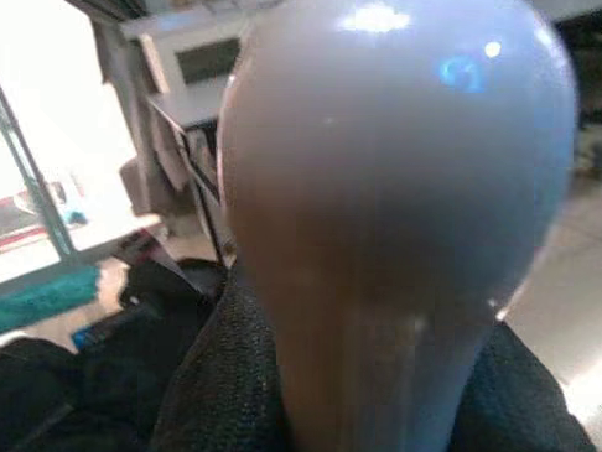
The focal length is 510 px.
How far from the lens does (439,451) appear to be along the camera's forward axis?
6.1cm

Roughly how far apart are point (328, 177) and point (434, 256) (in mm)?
16

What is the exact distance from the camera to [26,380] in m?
0.823

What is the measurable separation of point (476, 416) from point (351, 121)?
1.48 inches

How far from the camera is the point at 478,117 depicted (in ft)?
0.176

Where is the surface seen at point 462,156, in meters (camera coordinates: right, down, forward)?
(0.017, -0.007, 0.054)

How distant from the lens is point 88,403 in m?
0.806

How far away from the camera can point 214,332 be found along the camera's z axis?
66 mm

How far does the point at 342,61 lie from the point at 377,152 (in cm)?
1.1

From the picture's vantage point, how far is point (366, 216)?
0.187ft

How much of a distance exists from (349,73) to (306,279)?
0.96 inches

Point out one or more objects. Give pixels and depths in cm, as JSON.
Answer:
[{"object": "light bulb", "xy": [396, 214], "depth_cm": 5.6}]

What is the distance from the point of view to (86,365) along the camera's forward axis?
0.898 metres

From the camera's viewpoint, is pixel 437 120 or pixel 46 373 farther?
pixel 46 373

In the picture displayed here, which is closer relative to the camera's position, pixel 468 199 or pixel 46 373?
pixel 468 199

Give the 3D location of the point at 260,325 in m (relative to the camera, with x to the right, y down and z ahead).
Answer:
(-0.005, 0.012, 0.063)

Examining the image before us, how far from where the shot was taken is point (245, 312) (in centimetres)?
6.4

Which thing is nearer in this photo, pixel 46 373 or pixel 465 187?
pixel 465 187
